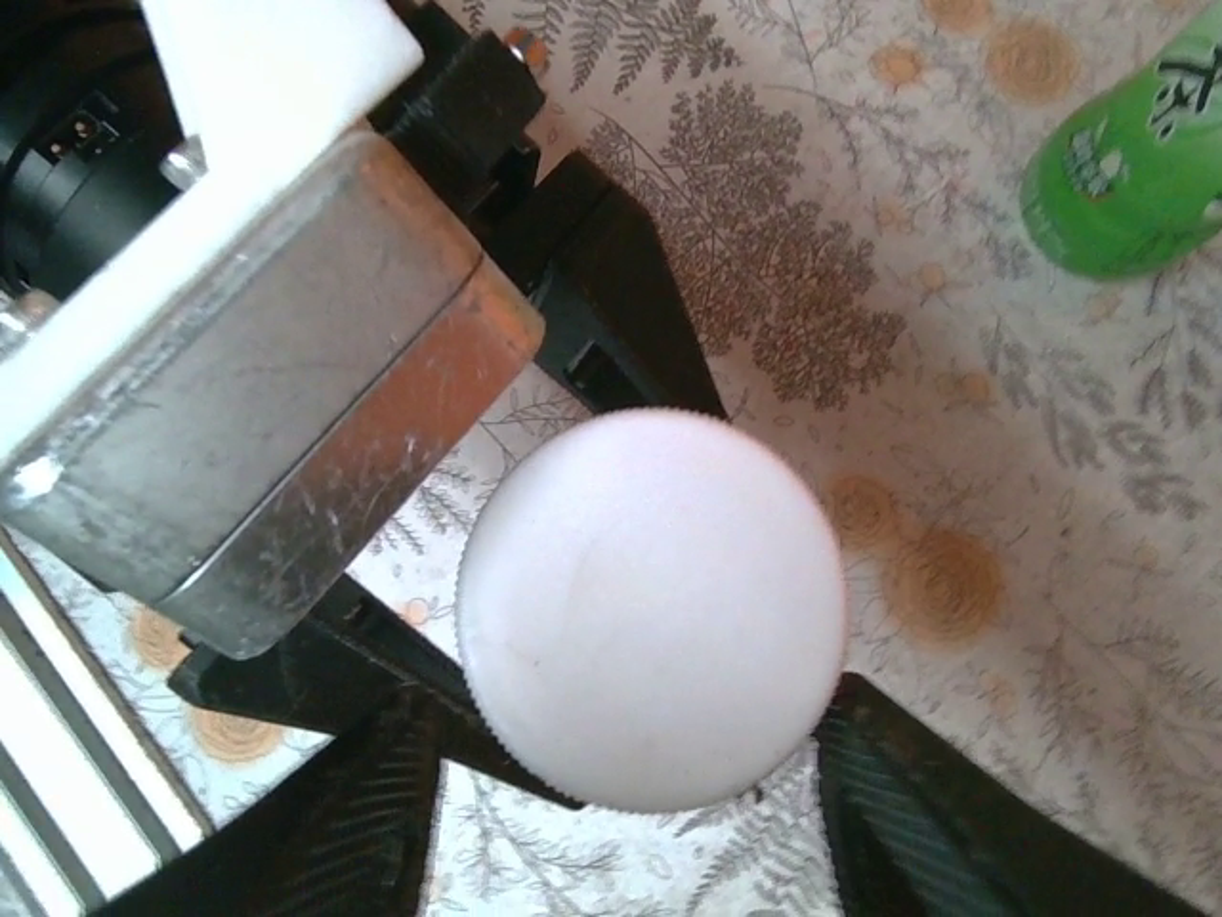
Question: To reach the round white cap near column 652, row 581, which is stationary, would the green bottle move closer to the camera or farther from the camera? Return JSON.
Answer: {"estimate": "closer"}

Question: Considering only width, is the round white cap near column 652, row 581 narrow enough to pass between fingers opened to 61 mm? Return JSON.
Answer: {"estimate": true}

Question: In the wrist camera image, which vertical direction is the round white cap near column 652, row 581 from the green bottle? Reply with down or up. Return JSON.
Answer: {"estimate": "down"}

Question: Can you tell me if the round white cap near column 652, row 581 is right or left of the green bottle in this shot? Return JSON.
Answer: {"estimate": "left"}

